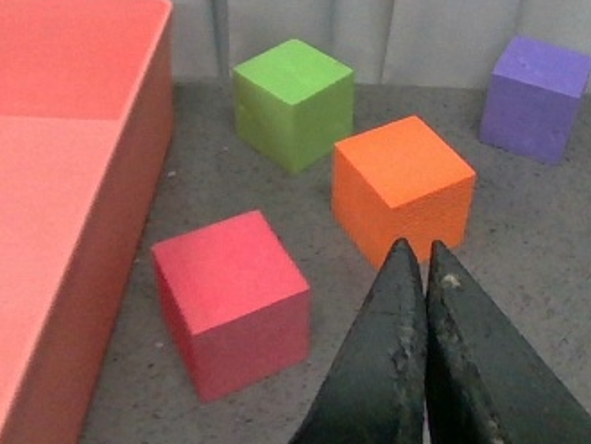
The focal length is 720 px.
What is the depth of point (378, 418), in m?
0.07
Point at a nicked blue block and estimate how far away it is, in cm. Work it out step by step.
Location: (541, 77)
Edge pixels: (515, 150), (551, 45)
Size in pixels = √((551 - 515)² + (150 - 45)²) = 111 px
Physical size ≈ 8.0 cm
Distance from the camera = focal length · physical size / size in pixels = 720 · 8.0 / 111 = 51.9 cm
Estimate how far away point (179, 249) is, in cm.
35.4
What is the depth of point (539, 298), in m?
0.42
